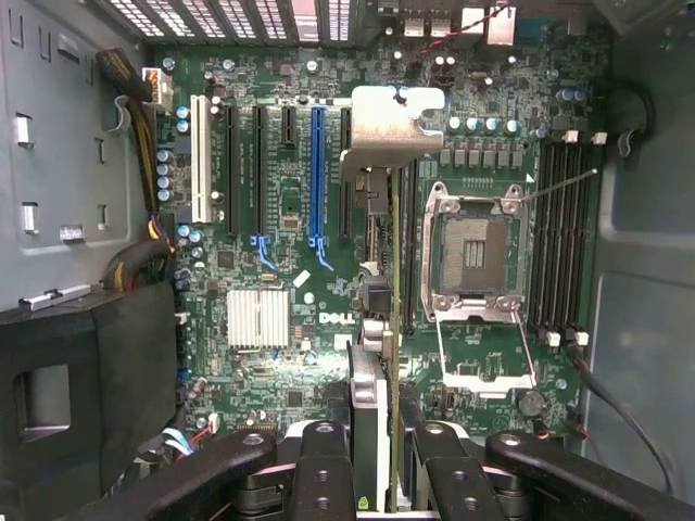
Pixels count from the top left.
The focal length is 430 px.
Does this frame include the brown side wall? No.
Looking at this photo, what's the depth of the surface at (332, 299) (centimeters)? 31.9
